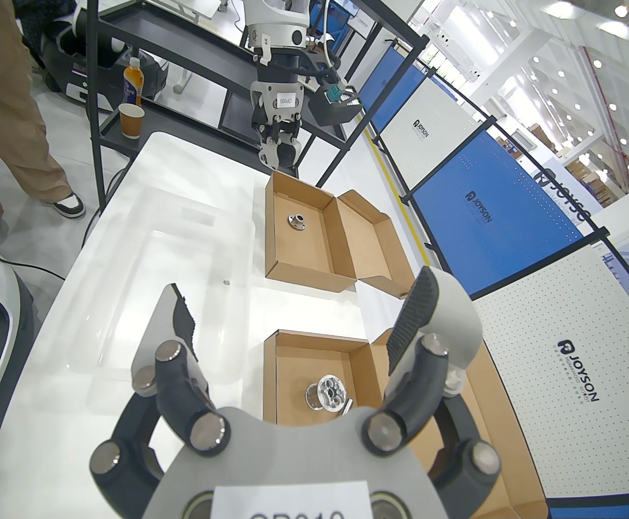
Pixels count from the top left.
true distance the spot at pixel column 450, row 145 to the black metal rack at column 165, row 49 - 113.1in
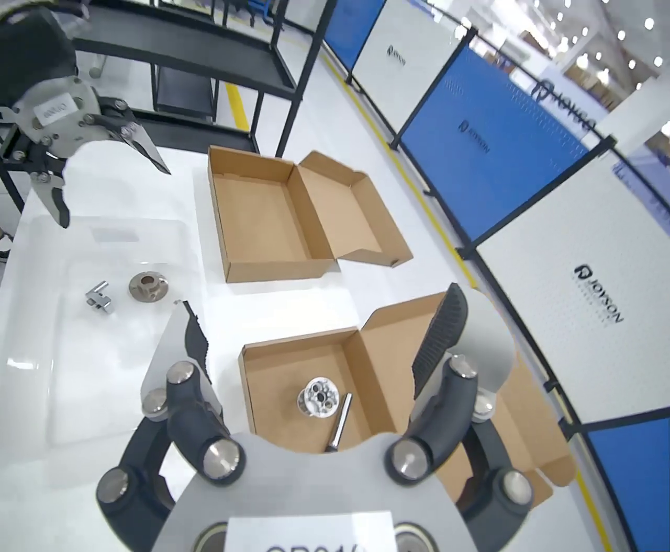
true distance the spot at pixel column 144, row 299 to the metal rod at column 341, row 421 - 14.7in
